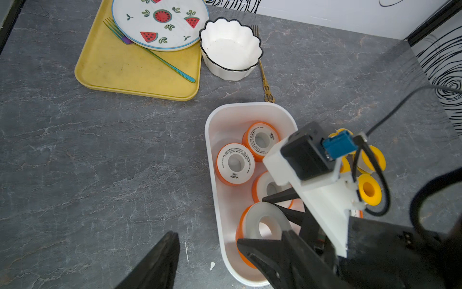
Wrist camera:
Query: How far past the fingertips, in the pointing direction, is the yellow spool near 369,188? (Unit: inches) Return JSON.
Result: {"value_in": 7.8}
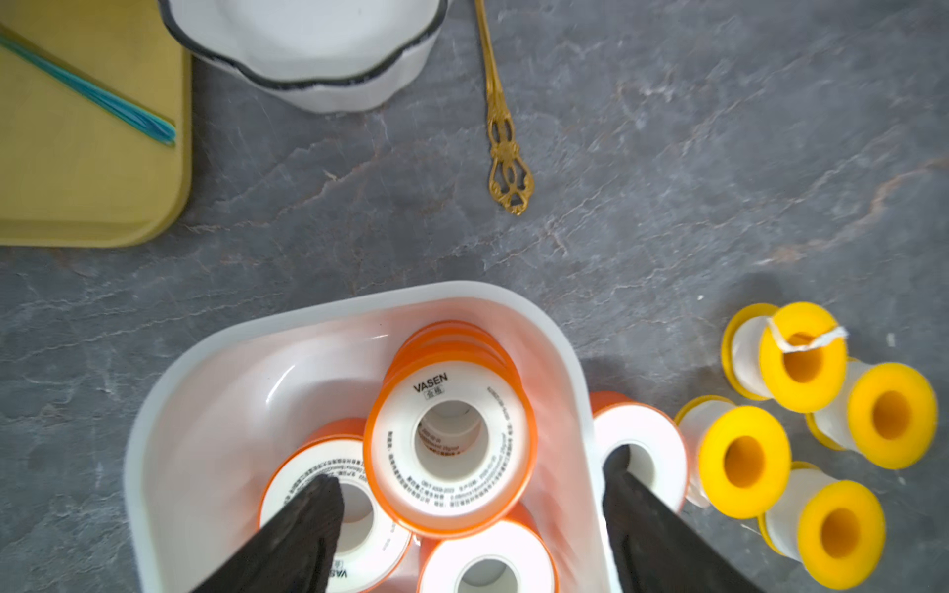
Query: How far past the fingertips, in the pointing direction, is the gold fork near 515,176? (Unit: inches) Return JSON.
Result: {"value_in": 5.3}
